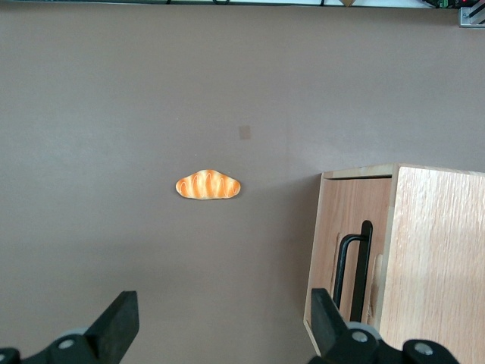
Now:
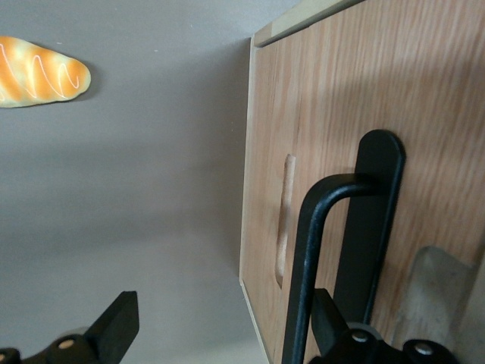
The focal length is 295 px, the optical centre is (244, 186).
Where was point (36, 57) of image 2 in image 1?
[221, 179]
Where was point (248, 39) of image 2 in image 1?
[320, 174]
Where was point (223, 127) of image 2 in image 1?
[303, 219]
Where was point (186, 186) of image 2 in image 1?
[278, 250]
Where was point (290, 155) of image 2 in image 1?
[339, 233]
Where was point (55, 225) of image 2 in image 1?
[203, 263]
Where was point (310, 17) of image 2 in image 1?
[348, 177]
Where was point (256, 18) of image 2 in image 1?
[325, 164]
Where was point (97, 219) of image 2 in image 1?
[225, 263]
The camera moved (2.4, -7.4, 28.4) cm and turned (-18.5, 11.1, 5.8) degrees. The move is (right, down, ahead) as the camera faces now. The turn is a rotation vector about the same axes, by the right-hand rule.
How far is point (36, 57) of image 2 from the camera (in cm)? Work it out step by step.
Match in image 1: (221, 179)
Lens distortion: small
Corrected for the turn = (221, 179) rotated by (18.5, -11.1, -5.8) degrees = (152, 83)
Disparity in x = 152 - 36 = 116 px
Pixels from centre = 152 - 244 = -92 px
Depth = (focal length * move right - pixels from centre * move ahead) / disparity = (295 * 2.4 - (-92) * 28.4) / 116 = (708 - (-2612.8)) / 116 = 3320.8 / 116 = 28.6 cm
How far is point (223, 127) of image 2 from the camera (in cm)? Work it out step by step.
Match in image 1: (303, 219)
Lens distortion: small
Corrected for the turn = (303, 219) rotated by (18.5, -11.1, -5.8) degrees = (243, 120)
Disparity in x = 243 - 223 = 20 px
Pixels from centre = 243 - 244 = -1 px
Depth = (focal length * move right - pixels from centre * move ahead) / disparity = (295 * 2.4 - (-1) * 28.4) / 20 = (708 - (-28.4)) / 20 = 736.4 / 20 = 36.8 cm
